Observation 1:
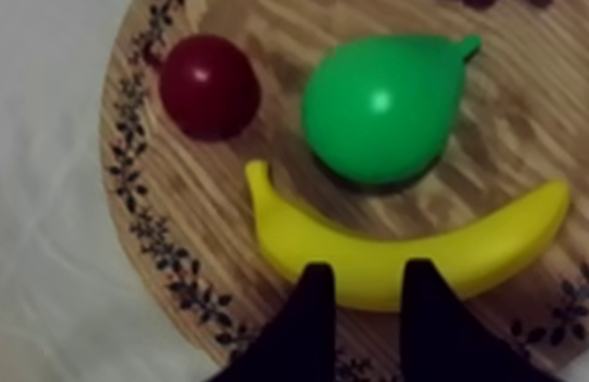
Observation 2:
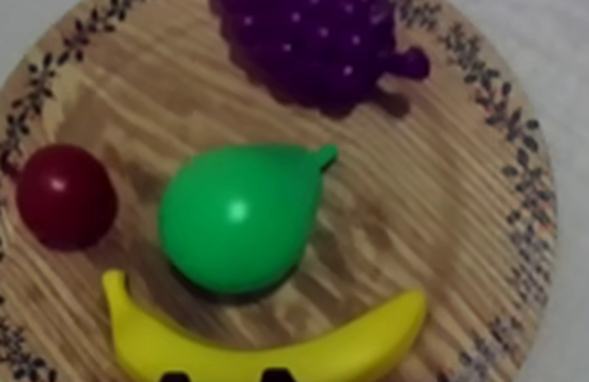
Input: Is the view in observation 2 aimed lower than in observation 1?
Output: no
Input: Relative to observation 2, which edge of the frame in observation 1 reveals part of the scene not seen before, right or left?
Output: left
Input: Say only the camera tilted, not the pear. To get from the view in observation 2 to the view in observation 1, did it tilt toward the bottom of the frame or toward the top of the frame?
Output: toward the bottom of the frame
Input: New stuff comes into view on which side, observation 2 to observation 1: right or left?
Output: left
